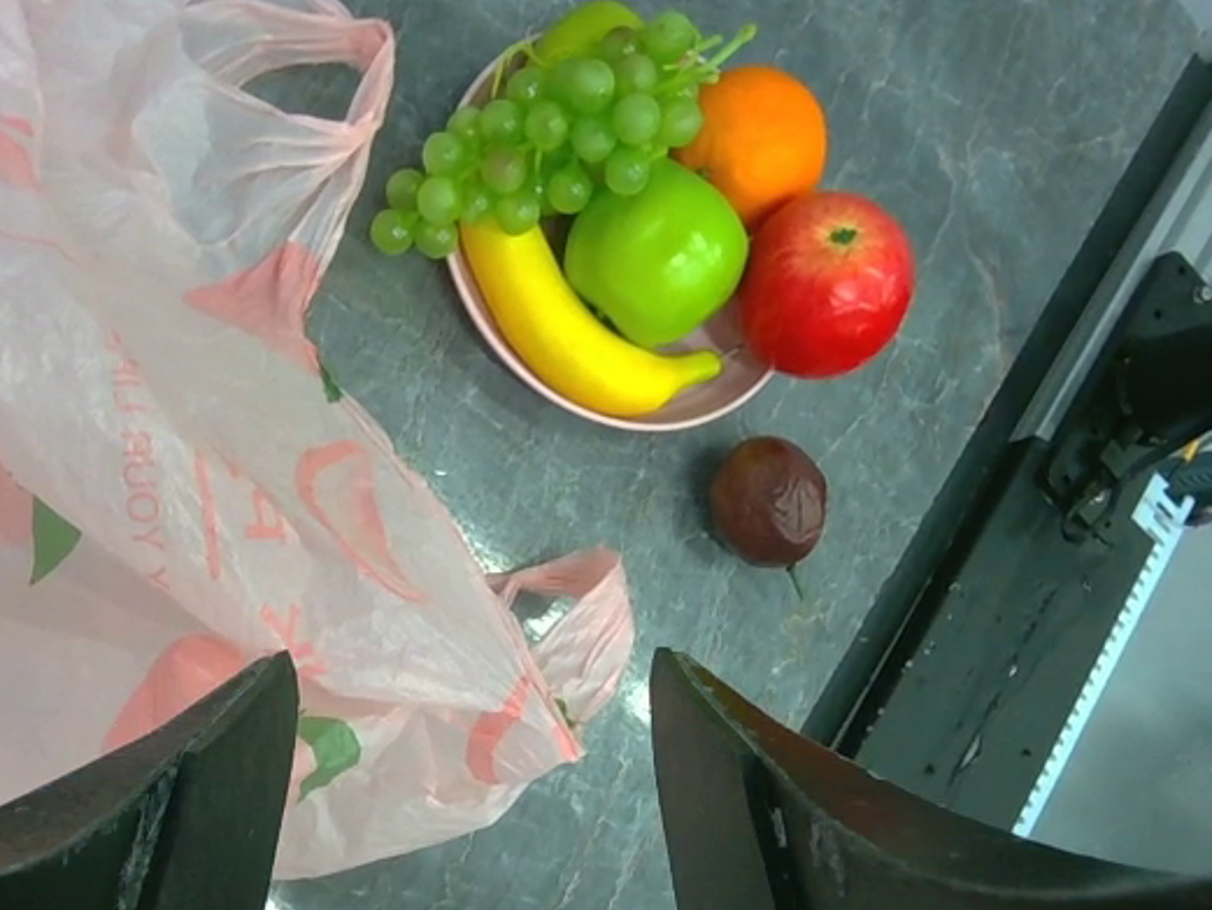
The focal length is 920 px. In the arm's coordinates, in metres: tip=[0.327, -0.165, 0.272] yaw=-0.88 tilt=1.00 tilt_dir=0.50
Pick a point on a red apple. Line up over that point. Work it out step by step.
Red apple: at (826, 287)
Where the gripper would land: (367, 664)
Error right in the image ~ 0.209 m
Error up in the image ~ 0.158 m
Image right, in the arm's axes = (cos(yaw), sin(yaw)) = (cos(-0.88), sin(-0.88)) = (0.637, -0.771)
Image up, in the arm's axes = (-sin(yaw), cos(yaw)) = (0.771, 0.637)
Move = error right * image right + error up * image up = 0.209 * (0.637, -0.771) + 0.158 * (0.771, 0.637) = (0.255, -0.060) m
New position = tip + move = (0.327, -0.165) + (0.255, -0.060) = (0.582, -0.225) m
Length of the move = sqrt(0.255**2 + (-0.060)**2) = 0.262 m
Lined up before the move (within 0.02 m)? 0.262 >= 0.02, so no
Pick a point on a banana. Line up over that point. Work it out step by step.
Banana: at (585, 359)
Where the gripper would land: (367, 664)
Error right in the image ~ 0.115 m
Error up in the image ~ 0.132 m
Image right, in the arm's axes = (cos(yaw), sin(yaw)) = (cos(-0.88), sin(-0.88)) = (0.637, -0.771)
Image up, in the arm's axes = (-sin(yaw), cos(yaw)) = (0.771, 0.637)
Move = error right * image right + error up * image up = 0.115 * (0.637, -0.771) + 0.132 * (0.771, 0.637) = (0.175, -0.005) m
New position = tip + move = (0.327, -0.165) + (0.175, -0.005) = (0.502, -0.170) m
Length of the move = sqrt(0.175**2 + (-0.005)**2) = 0.175 m
Lined up before the move (within 0.02 m)? 0.175 >= 0.02, so no
